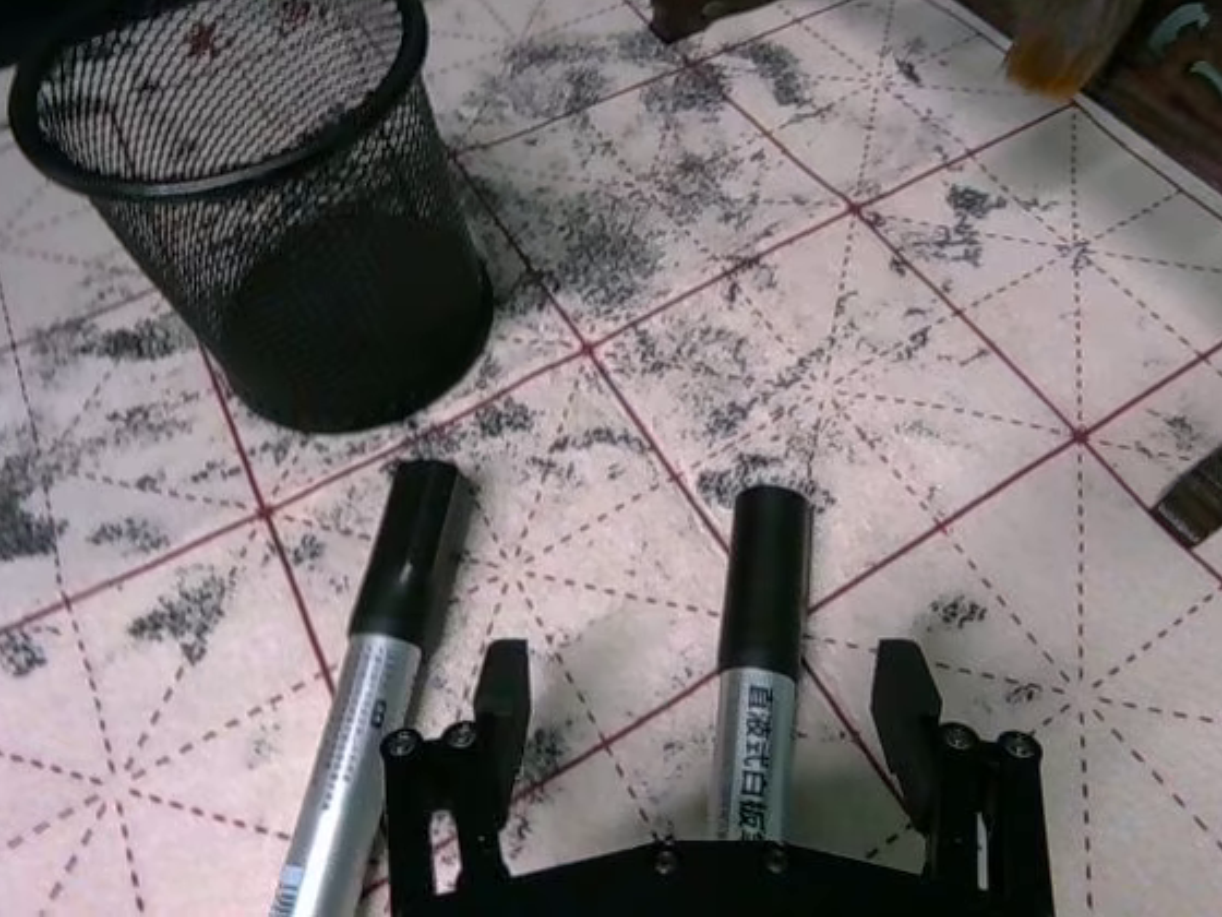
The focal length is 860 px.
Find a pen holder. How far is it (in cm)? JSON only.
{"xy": [265, 177], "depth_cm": 16.6}
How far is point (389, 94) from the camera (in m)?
0.177
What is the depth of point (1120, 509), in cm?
22.1
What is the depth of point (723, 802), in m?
0.176
